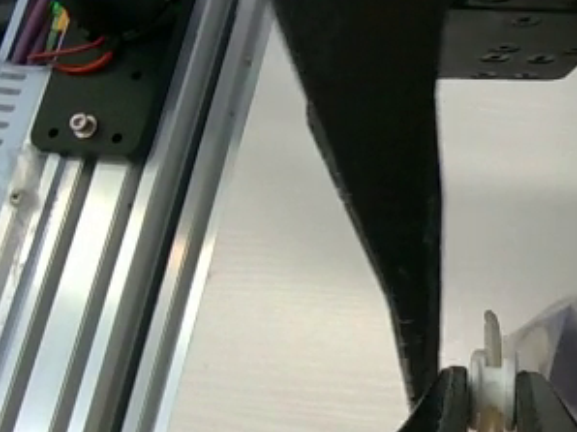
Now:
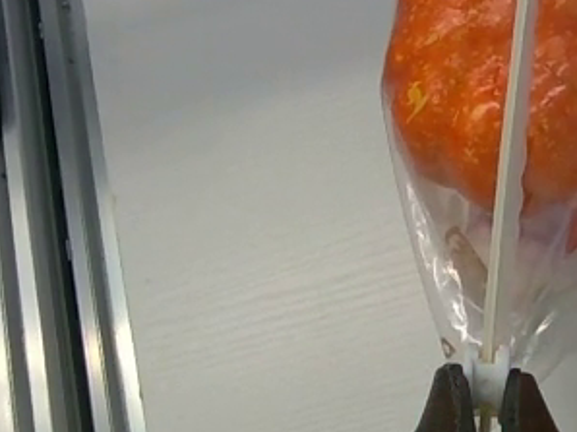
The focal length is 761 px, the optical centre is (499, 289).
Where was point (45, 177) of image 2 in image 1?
[163, 221]
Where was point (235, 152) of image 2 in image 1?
[332, 271]
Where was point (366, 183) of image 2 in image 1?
hidden
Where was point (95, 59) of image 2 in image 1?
[249, 127]
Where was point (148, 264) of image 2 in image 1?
[215, 344]
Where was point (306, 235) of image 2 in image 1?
[362, 382]
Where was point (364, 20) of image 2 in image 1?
[501, 191]
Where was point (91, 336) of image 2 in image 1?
[142, 389]
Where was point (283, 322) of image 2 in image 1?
out of view
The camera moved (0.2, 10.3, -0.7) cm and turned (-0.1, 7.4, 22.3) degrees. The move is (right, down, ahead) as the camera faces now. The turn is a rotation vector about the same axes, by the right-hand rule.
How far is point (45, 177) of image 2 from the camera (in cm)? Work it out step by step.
Same point in image 1: (163, 221)
Lens distortion: too large to triangulate
Estimated depth: about 39.3 cm
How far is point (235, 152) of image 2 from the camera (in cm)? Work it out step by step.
Same point in image 1: (332, 271)
Lens distortion: small
With the camera's turn undone = (332, 271) rotated by (0.1, -7.4, -22.3) degrees = (234, 356)
Parallax in y = 356 - 152 = 204 px
Pixels from centre = 356 - 289 = 67 px
Depth = (focal length * move down - pixels from centre * move ahead) / parallax = (761 * 10.3 - 67 * (-0.7)) / 204 = (7838.3 - (-46.9)) / 204 = 7885.2 / 204 = 38.7 cm
